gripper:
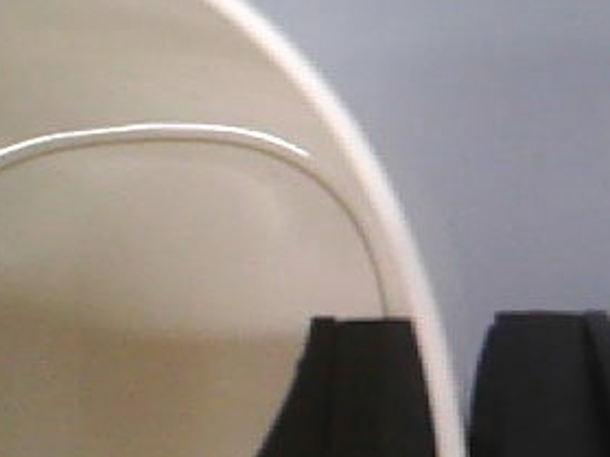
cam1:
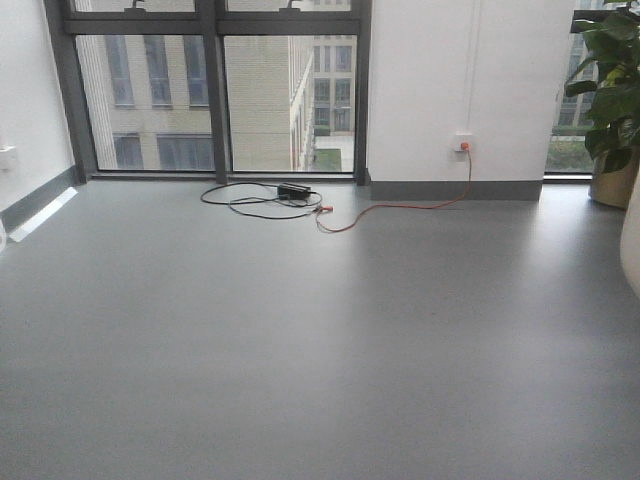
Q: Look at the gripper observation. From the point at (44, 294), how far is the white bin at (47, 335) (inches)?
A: 0.3 inches
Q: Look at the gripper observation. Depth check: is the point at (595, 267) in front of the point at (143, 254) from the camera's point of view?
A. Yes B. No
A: B
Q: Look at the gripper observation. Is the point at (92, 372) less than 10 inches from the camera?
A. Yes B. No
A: A
